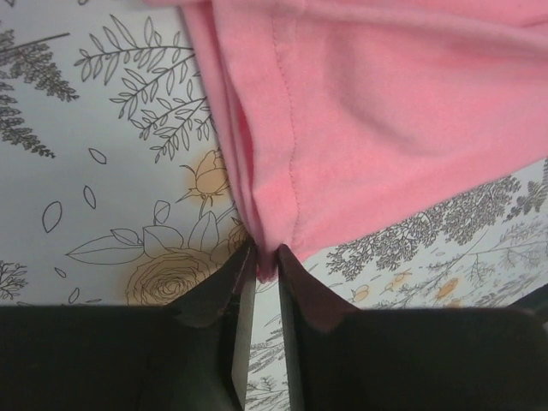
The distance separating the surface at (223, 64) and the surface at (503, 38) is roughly 12 centimetres.
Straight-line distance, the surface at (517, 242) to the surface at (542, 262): 8 centimetres.
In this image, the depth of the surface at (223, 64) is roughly 10 centimetres.
